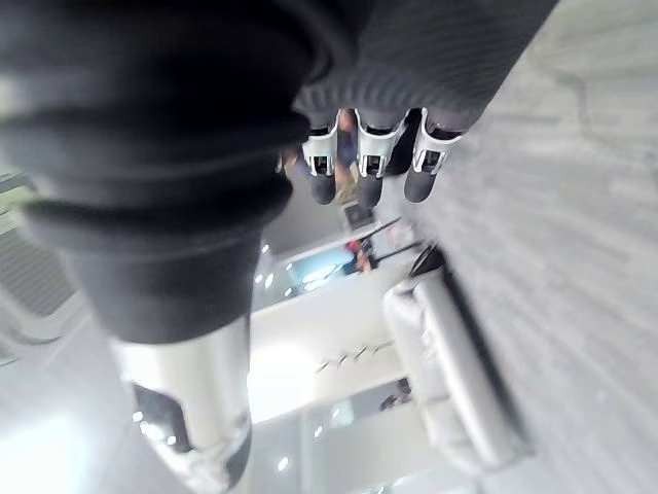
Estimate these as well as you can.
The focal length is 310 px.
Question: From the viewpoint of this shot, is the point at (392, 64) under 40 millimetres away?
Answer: No.

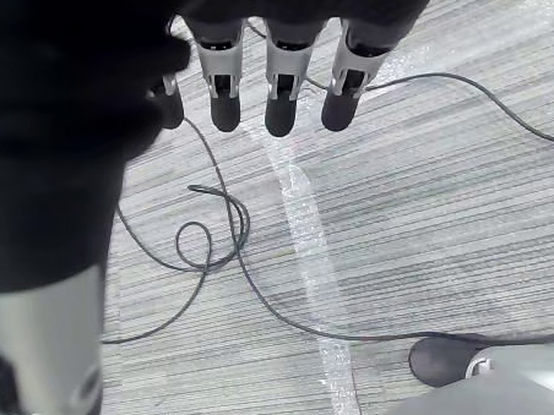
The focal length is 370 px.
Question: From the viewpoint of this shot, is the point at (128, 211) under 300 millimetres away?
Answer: No.

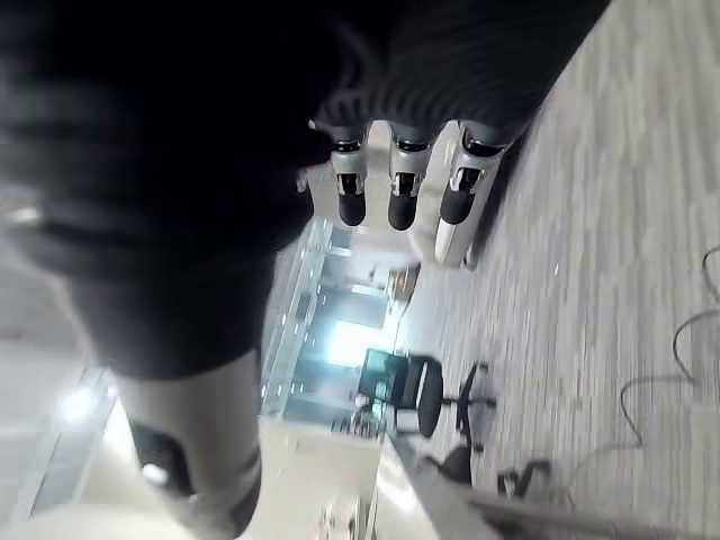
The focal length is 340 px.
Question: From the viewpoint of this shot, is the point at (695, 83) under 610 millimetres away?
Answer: No.

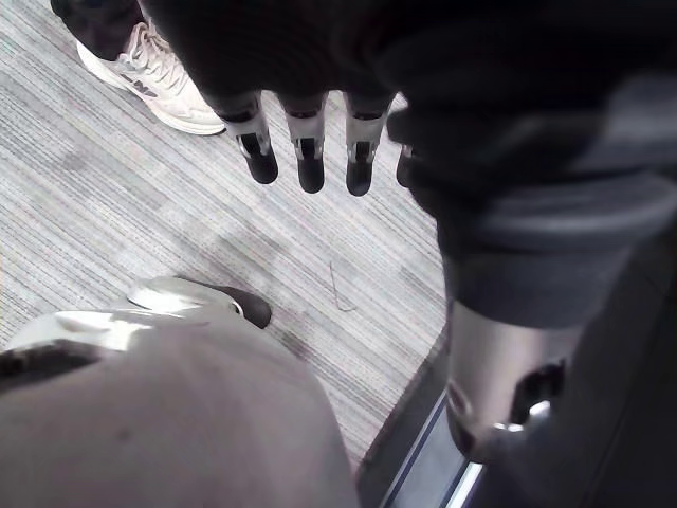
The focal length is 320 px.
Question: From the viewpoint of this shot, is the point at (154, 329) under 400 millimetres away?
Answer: Yes.

